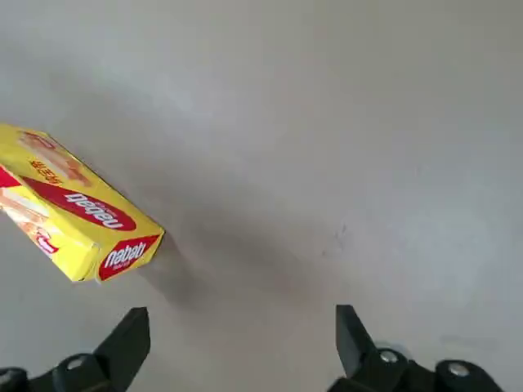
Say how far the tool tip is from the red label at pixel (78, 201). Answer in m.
0.207
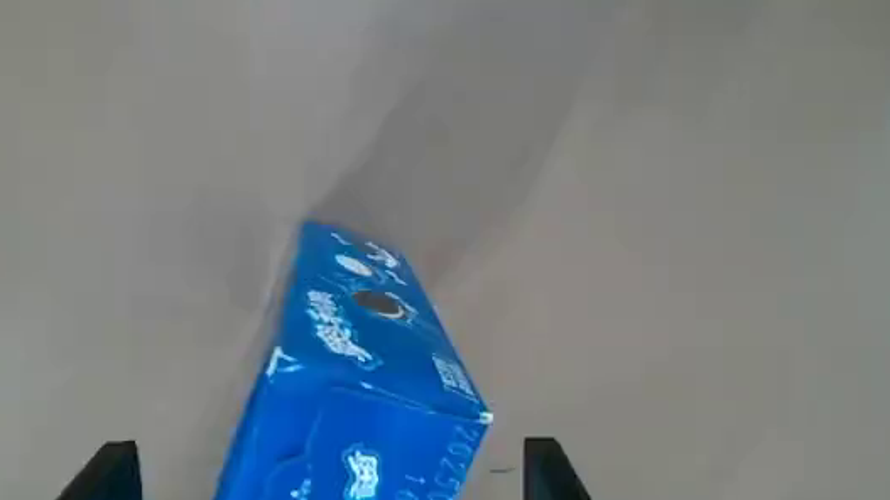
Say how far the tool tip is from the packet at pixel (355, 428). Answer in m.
0.014
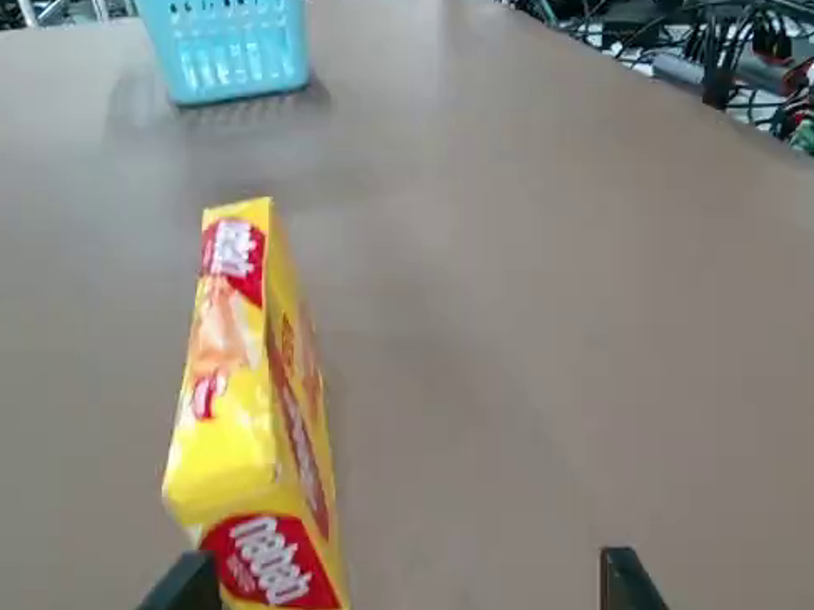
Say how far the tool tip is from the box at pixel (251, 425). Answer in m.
0.078
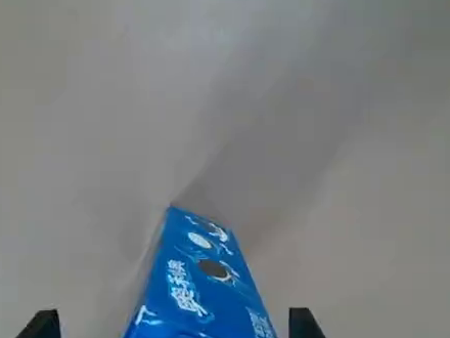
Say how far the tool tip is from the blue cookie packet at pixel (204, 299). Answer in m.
0.013
